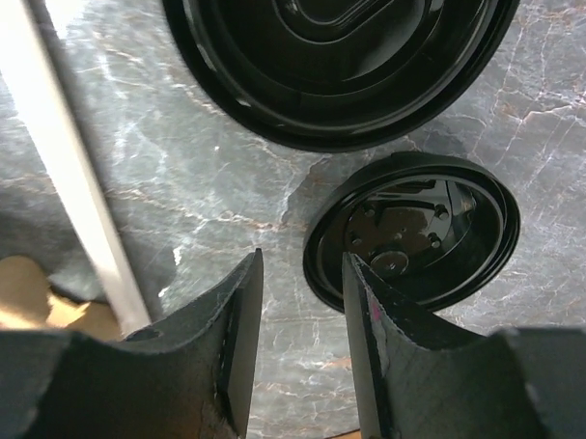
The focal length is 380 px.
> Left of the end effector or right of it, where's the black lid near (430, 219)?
Right!
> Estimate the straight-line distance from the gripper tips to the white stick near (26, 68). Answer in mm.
113 mm from the fingertips.
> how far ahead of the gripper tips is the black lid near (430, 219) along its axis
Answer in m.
The black lid near (430, 219): 0.024 m.
